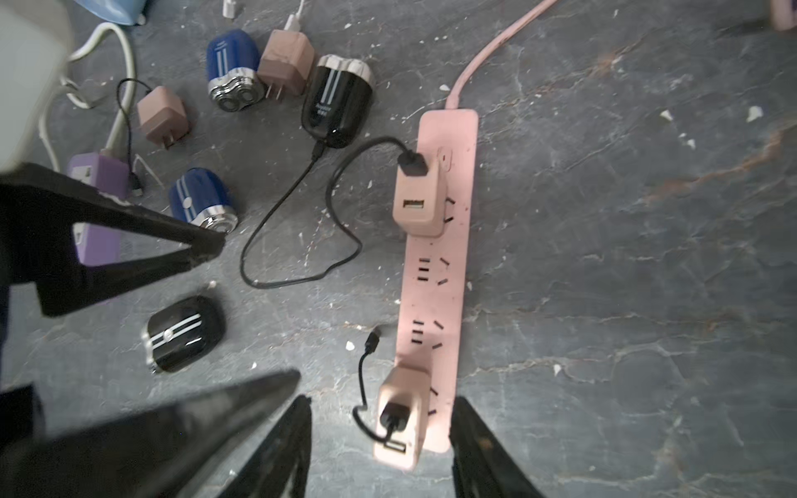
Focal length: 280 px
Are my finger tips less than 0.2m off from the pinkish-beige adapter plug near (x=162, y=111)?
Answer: No.
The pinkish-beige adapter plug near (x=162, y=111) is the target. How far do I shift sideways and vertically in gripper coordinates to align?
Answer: Left: 23.7cm, up: 7.8cm.
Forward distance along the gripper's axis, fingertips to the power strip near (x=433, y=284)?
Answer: About 10.8cm.
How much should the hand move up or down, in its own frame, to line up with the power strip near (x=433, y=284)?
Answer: Down: 2.4cm.
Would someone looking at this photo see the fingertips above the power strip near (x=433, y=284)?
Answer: No.
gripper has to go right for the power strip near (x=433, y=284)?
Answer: Yes.
